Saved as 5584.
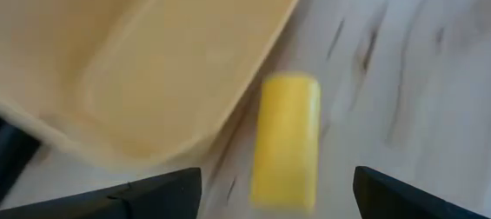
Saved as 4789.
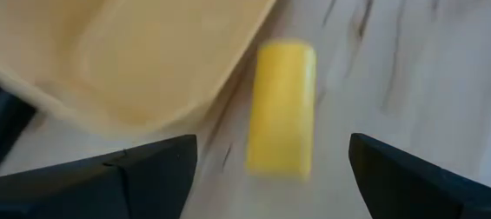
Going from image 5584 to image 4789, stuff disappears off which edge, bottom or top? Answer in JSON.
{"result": "top"}

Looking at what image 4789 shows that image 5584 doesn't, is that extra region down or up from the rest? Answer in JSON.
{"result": "down"}

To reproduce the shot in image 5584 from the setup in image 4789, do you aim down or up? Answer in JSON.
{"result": "up"}

